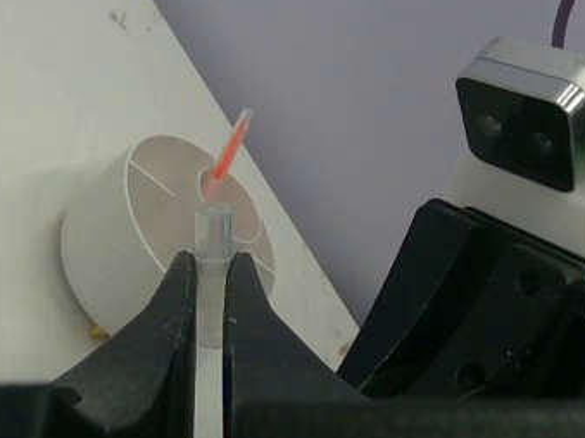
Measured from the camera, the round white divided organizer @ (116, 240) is 427 millimeters away.
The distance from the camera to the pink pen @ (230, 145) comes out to 470 millimeters.
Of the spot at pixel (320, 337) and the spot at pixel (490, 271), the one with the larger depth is the spot at pixel (320, 337).
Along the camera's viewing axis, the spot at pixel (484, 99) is 218 millimeters out.
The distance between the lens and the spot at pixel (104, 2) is 711 millimeters.
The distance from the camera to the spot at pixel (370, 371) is 216 millimeters.
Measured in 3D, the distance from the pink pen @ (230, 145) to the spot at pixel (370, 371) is 281 millimeters.
